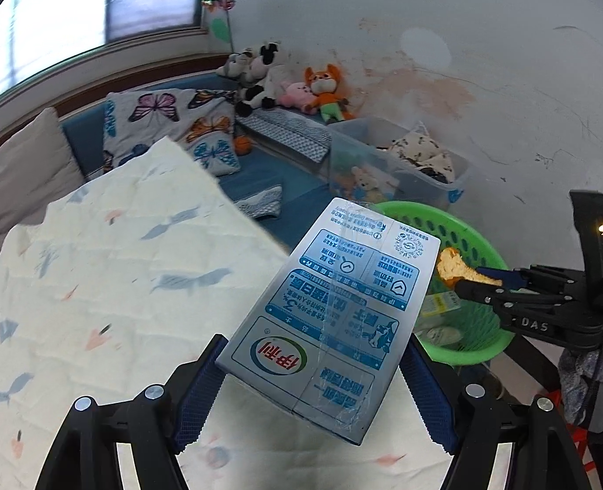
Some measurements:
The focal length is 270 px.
Guess how far the spot at (314, 297) is from the lens. Answer in a sentence. -> I'd say 4.3 inches.
Guess how far the spot at (271, 153) is from the lens. Answer in a sentence. -> I'd say 46.2 inches.
Guess how far the spot at (470, 166) is from the lens. Answer in a sentence. -> I'd say 30.6 inches.
Guess how far the spot at (131, 142) is from the lens. Answer in a sentence. -> I'd say 33.6 inches.
Guess how far the spot at (156, 313) is from the lens. Answer in a sentence. -> I'd say 9.3 inches.
Guess how far the spot at (323, 239) is from the lens. Answer in a sentence. -> I'd say 5.1 inches.
what is distance of the spot at (302, 198) to the camera
Answer in a sentence. -> It's 36.6 inches away.
Judging from the image, how far is the spot at (156, 313) from the spot at (470, 166)? Answer in a sentence. -> That's roughly 38.2 inches.
